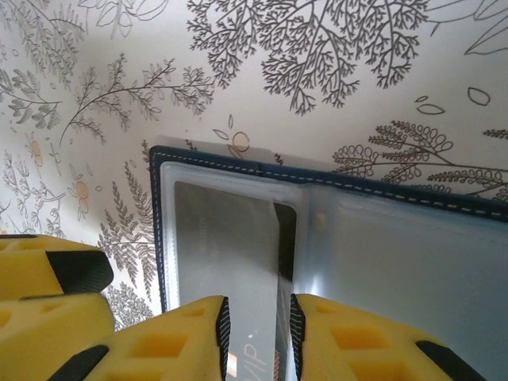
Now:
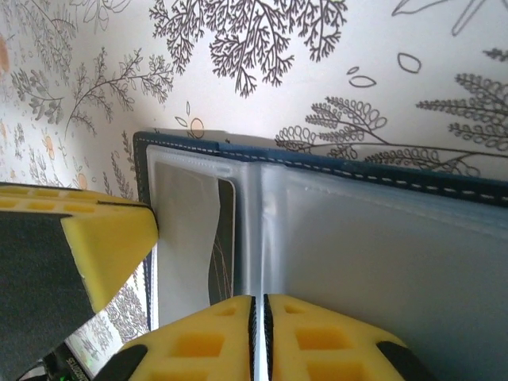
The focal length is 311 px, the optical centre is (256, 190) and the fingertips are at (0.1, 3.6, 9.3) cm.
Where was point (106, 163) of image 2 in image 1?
[118, 172]
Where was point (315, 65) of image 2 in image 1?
[382, 91]
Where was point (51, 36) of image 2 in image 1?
[49, 36]
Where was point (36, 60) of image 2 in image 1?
[23, 60]
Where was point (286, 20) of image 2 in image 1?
[353, 47]
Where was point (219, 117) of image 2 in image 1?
[269, 132]
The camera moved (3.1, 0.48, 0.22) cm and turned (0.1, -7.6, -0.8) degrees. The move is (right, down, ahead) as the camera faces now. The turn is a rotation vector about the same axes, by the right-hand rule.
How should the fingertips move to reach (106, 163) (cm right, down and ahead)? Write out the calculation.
Same point in image 1: (118, 172)
Lens distortion: small
With the camera's turn undone = (118, 172) rotated by (-0.1, 7.6, 0.8) degrees = (165, 172)
Shift in x = 165 − 106 = 59 px
Pixels from centre = 165 − 256 = -91 px
Depth = (focal length × move right − pixels from centre × move ahead) / shift = (311 × 3.1 − (-91) × 0.22) / 59 = (964.1 − (-20.02)) / 59 = 984.12 / 59 = 16.7 cm
Right of the camera = (x − centre x) × depth / focal length = (106 − 256) × 16.7 / 311 = -8.1 cm
Down from the camera = (y − centre y) × depth / focal length = (163 − 190) × 16.7 / 311 = -1.4 cm
Offset = (right, down, depth) − fingertips = (-8.1, -1.4, 16.7) − (0.1, 3.6, 9.3) = (-8.2, -5.0, 7.4) cm
Between the fingers? no
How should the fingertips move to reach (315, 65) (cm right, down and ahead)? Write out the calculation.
Same point in image 1: (382, 91)
Lens distortion: small
With the camera's turn undone = (382, 91) rotated by (-0.1, 7.6, 0.8) degrees = (434, 87)
Shift in x = 434 − 315 = 119 px
Pixels from centre = 434 − 256 = 178 px
Depth = (focal length × move right − pixels from centre × move ahead) / shift = (311 × 3.1 − 178 × 0.22) / 119 = (964.1 − 39.16) / 119 = 924.94 / 119 = 7.8 cm
Right of the camera = (x − centre x) × depth / focal length = (315 − 256) × 7.8 / 311 = 1.5 cm
Down from the camera = (y − centre y) × depth / focal length = (65 − 190) × 7.8 / 311 = -3.1 cm
Offset = (right, down, depth) − fingertips = (1.5, -3.1, 7.8) − (0.1, 3.6, 9.3) = (1.4, -6.7, -1.5) cm
Between the fingers? no
